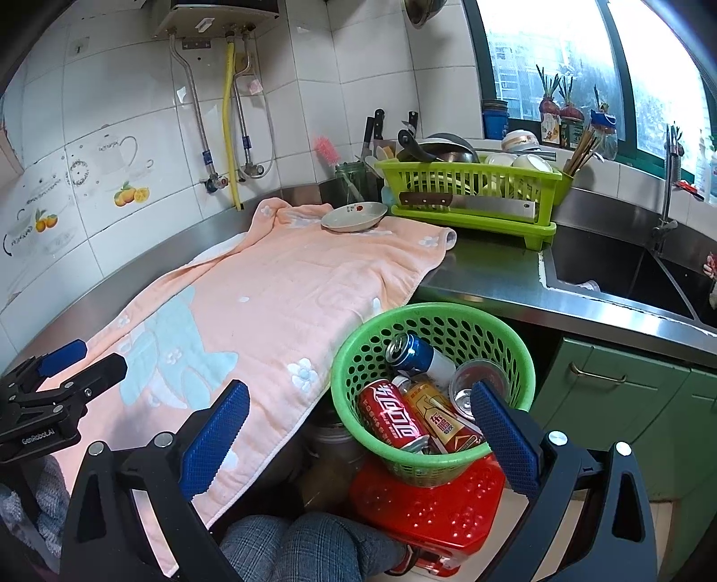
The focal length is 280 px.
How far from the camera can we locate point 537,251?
1.636 feet

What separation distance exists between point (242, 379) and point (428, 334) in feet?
0.992

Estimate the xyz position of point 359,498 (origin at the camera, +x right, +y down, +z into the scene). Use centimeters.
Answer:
(0.3, 35.3, 41.5)

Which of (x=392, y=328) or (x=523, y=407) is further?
(x=392, y=328)

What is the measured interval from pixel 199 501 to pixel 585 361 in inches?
22.61

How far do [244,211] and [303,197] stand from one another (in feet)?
0.645

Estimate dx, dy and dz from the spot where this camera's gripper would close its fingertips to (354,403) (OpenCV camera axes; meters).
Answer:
(-0.005, 0.104, 0.247)

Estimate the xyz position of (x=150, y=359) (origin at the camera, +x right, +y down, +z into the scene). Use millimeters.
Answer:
(-348, 91, 362)

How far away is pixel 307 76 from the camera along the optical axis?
626 millimetres

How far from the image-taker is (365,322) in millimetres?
427

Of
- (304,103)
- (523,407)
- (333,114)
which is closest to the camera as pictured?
(523,407)

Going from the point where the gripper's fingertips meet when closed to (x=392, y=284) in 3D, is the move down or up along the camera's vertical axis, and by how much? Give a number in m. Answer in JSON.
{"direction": "up", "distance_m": 0.070}

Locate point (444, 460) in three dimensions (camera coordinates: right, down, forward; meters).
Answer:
(0.086, 0.153, 0.231)

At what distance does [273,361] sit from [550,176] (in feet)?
1.880

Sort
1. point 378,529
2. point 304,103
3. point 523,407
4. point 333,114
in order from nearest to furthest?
1. point 523,407
2. point 378,529
3. point 304,103
4. point 333,114

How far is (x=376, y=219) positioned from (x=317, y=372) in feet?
1.488

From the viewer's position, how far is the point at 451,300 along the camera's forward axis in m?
0.429

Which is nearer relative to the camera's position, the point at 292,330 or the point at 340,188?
the point at 292,330

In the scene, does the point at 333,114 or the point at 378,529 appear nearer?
the point at 378,529

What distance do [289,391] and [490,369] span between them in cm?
27.8

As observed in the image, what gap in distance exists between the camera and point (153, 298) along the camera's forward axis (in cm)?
51.4

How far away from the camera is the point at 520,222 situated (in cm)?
48.1

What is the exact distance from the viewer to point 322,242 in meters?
0.648

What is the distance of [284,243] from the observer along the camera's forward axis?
26.83 inches

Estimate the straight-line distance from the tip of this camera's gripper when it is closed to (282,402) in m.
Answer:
0.200

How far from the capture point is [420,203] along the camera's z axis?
56.2cm

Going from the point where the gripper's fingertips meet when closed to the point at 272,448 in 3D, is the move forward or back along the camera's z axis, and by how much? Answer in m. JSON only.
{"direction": "forward", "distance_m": 0.141}
